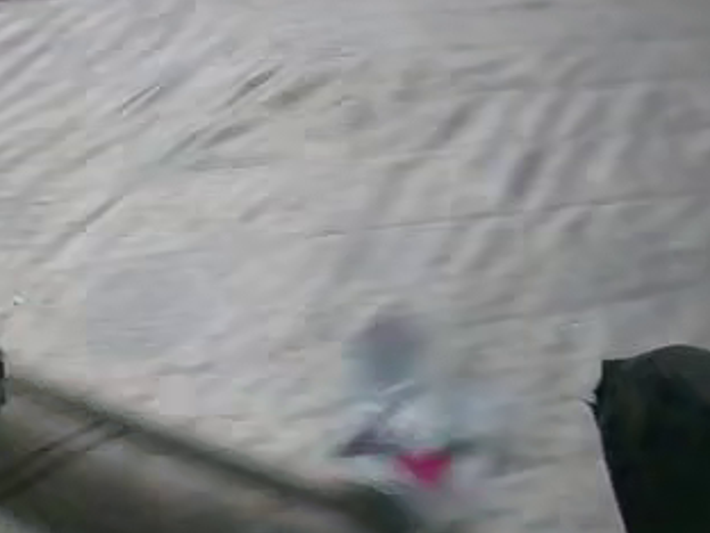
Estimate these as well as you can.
(1) The small crumpled scrap at column 413, row 422 or the surface at column 194, row 60: which one is nearer the camera?
Solution: The small crumpled scrap at column 413, row 422
(2) Report the depth value at the surface at column 581, row 269. Measure in inches.
Solution: About 21.6 inches
(3) Is it the surface at column 479, row 513 or the surface at column 611, row 142 that's farther from the camera?
Solution: The surface at column 611, row 142
(4) Camera-to-surface at column 240, row 342 range in inches?
Solution: About 17.5 inches
